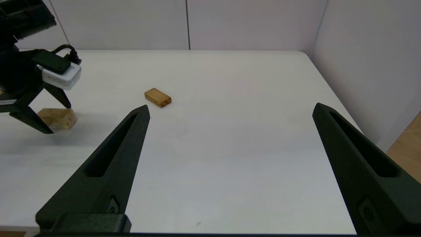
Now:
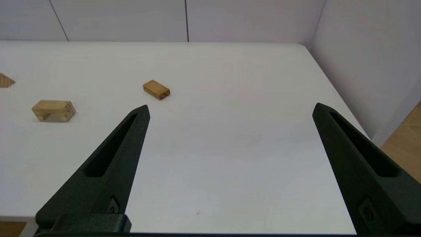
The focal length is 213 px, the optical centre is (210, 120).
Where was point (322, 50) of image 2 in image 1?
[322, 57]
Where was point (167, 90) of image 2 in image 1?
[169, 98]
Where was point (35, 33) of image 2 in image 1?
[39, 42]
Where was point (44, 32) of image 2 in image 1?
[48, 41]
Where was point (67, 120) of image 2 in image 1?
[69, 128]
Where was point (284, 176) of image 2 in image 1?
[287, 184]
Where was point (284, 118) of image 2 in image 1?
[286, 125]
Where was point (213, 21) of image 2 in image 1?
[214, 29]
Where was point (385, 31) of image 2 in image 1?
[385, 37]
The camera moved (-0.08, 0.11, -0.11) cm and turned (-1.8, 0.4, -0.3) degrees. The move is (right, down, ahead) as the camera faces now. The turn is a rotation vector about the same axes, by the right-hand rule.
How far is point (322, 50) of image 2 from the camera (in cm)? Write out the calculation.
Match in image 1: (322, 57)
Lens distortion: small
Corrected for the turn = (322, 57) rotated by (1.8, -0.4, 0.3) degrees = (322, 50)
Shift in x = 322 - 322 = 0 px, too small to triangulate
Estimated depth ≈ 59.4 cm
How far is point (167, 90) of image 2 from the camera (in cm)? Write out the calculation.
Match in image 1: (169, 98)
Lens distortion: small
Corrected for the turn = (169, 98) rotated by (1.8, -0.4, 0.3) degrees = (167, 91)
Shift in y = 91 - 90 = 1 px, too small to triangulate
Estimated depth ≈ 43.9 cm
